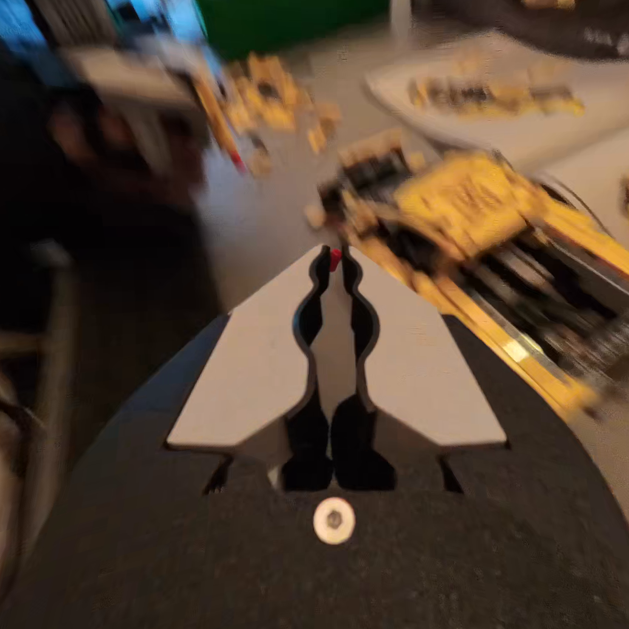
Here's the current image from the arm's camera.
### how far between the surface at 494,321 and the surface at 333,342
About 10.2 cm apart.

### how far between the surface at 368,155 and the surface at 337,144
About 7.9 cm apart.

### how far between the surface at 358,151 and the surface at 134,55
About 17.0 cm apart.

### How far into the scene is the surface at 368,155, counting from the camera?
Its depth is about 28.4 cm.

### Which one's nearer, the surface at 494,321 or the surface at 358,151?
The surface at 494,321.

